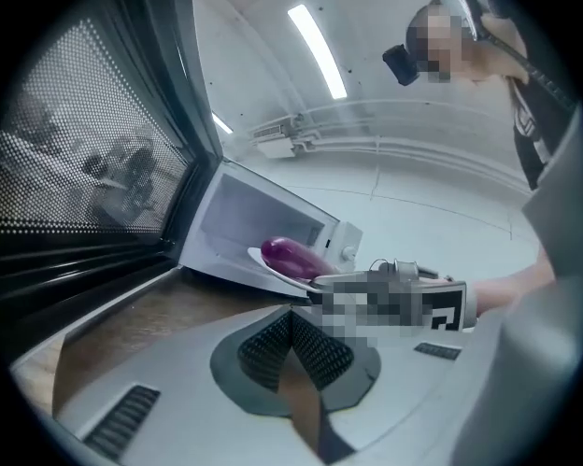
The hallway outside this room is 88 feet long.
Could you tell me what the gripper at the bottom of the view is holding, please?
Nothing that can be seen
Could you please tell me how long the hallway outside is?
88 feet
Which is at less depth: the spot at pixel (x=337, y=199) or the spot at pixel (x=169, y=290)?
spot at pixel (x=169, y=290)
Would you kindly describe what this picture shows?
A fisheye view from a gripper shows a purple eggplant on a white plate at an open microwave-like box, with a person wearing a head-mounted device at the upper right.
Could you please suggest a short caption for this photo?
Eggplant on a plate by a microwave
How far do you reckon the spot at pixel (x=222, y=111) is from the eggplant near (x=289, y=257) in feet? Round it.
14
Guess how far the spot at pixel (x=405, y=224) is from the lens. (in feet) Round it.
6
